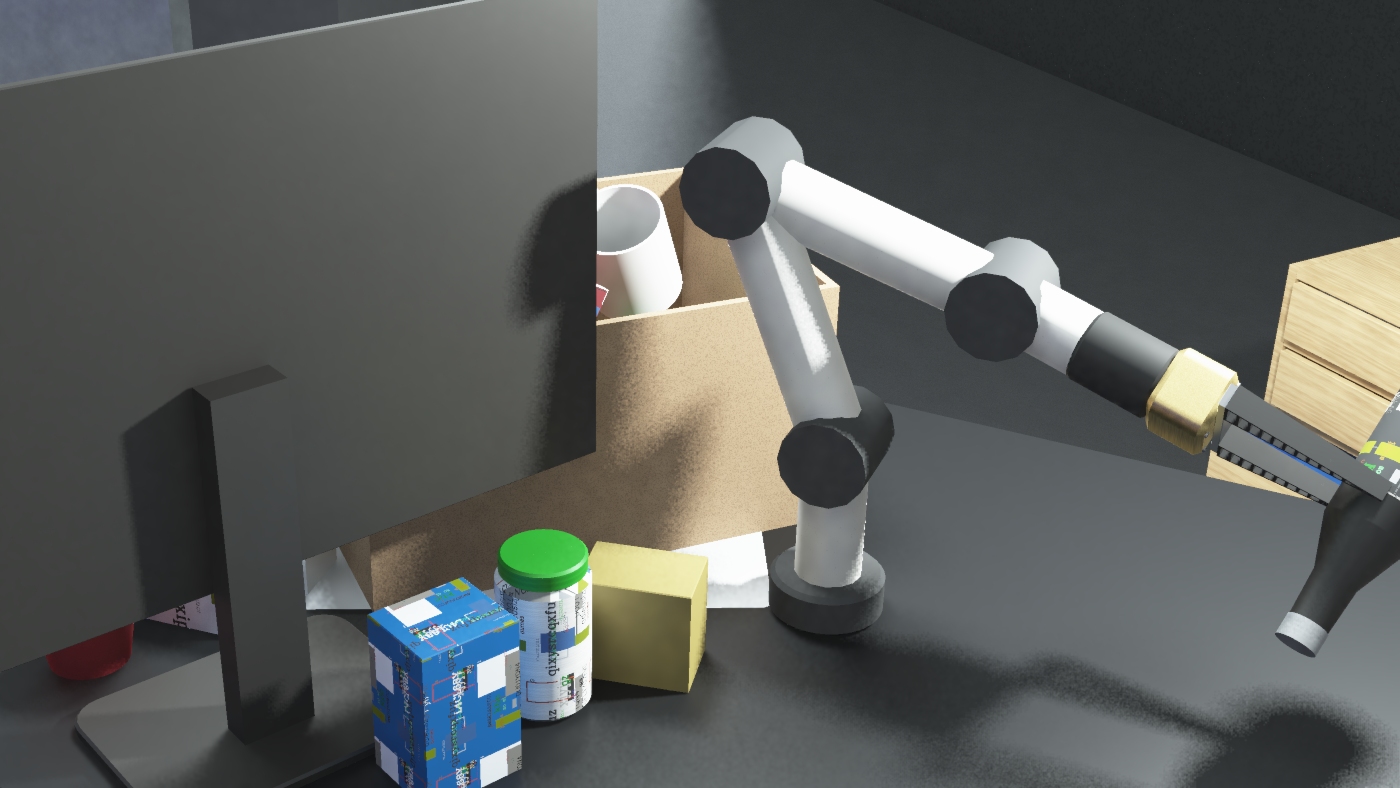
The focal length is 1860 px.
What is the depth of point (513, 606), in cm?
129.9
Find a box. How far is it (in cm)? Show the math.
Pixel: (647, 615)
Endpoints: (635, 684), (654, 549)
Apparent size = sqrt((654 - 635)^2 + (684 - 549)^2) = 136 px
Physical size: about 10.1 cm
Depth = focal length * physical size / apparent size = 1860 * 10.1 / 136 = 138.1 cm
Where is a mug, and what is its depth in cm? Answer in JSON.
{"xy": [642, 265], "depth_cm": 156.2}
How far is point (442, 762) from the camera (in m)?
1.24
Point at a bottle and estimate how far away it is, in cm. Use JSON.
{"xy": [1350, 543], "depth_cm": 125.1}
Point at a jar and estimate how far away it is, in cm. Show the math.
Pixel: (549, 619)
Endpoints: (542, 529), (542, 721)
Apparent size = 721 - 529 = 192 px
Physical size: about 13.8 cm
Depth = focal length * physical size / apparent size = 1860 * 13.8 / 192 = 133.7 cm
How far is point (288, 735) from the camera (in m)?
1.31
